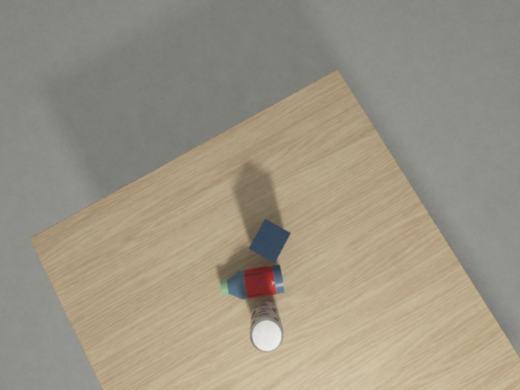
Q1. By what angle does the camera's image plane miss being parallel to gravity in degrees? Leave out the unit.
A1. 83

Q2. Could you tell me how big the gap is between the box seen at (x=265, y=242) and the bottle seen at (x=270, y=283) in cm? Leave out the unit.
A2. 1.3

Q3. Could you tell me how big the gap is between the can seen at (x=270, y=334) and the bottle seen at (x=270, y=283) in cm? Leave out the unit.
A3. 1.2

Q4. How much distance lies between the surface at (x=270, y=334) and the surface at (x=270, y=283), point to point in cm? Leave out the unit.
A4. 10.4

